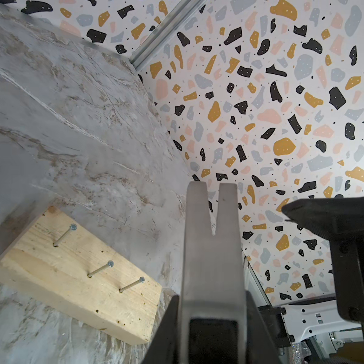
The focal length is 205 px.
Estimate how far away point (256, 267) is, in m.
0.810
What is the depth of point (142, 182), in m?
0.464
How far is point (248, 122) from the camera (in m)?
0.670
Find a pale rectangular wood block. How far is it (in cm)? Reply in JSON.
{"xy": [55, 277], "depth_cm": 21.9}
